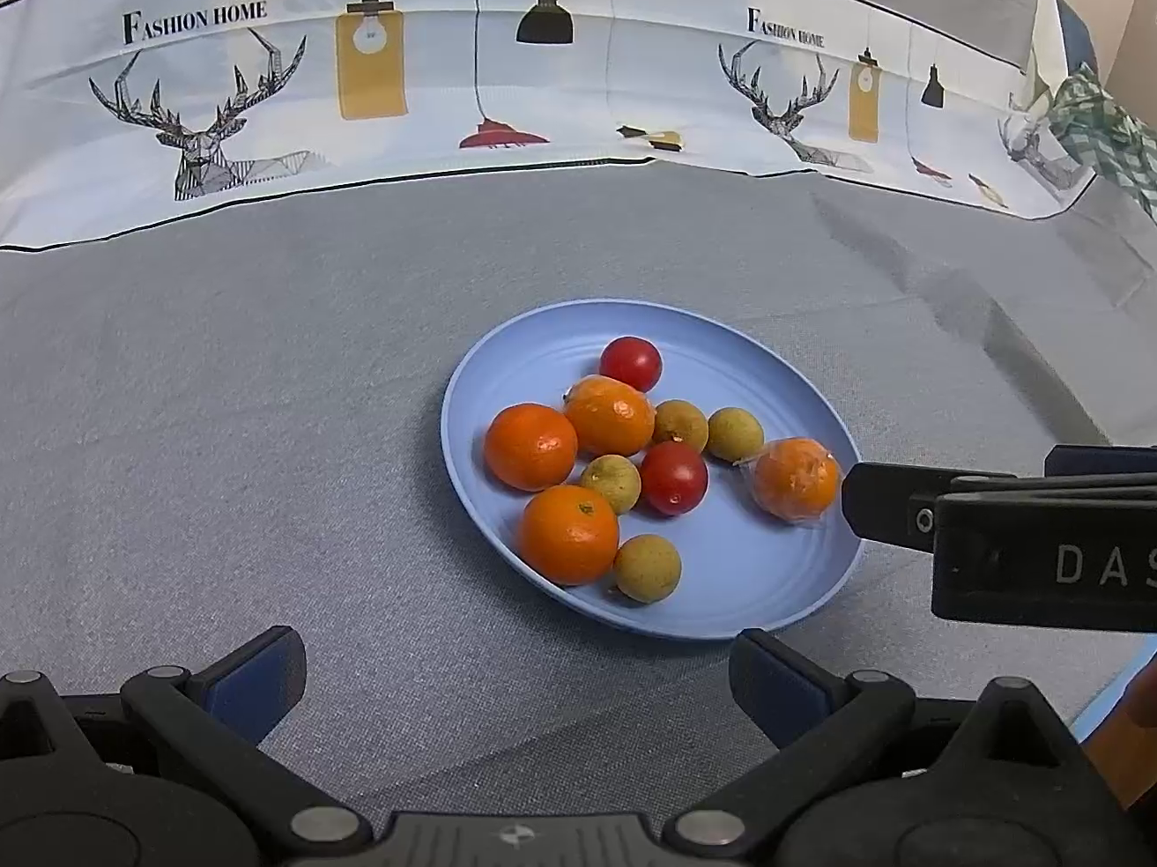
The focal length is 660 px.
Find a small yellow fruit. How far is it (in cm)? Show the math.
Location: (610, 477)
Opposite edges: (591, 462), (637, 498)
Size in pixels = √((637 - 591)² + (498 - 462)²) = 58 px
Real size ≈ 2.4 cm
Depth = focal length · real size / size in pixels = 660 · 2.4 / 58 = 27.3 cm
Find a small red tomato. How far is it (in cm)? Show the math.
Location: (673, 472)
Opposite edges: (670, 440), (679, 515)
Size in pixels = √((679 - 670)² + (515 - 440)²) = 76 px
Real size ≈ 3.2 cm
Depth = focal length · real size / size in pixels = 660 · 3.2 / 76 = 27.8 cm
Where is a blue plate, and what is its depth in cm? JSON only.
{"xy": [752, 568], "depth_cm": 27.4}
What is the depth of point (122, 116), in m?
0.432
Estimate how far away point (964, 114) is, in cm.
73.9
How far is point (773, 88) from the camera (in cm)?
63.5
